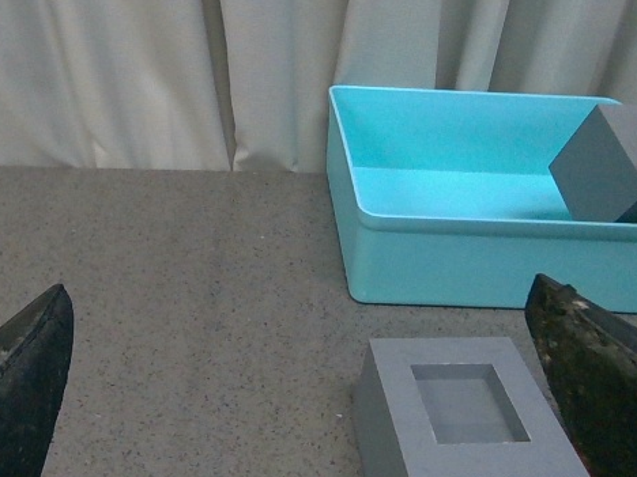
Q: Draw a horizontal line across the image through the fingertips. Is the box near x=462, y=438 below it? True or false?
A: true
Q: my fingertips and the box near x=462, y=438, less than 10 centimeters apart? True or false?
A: false
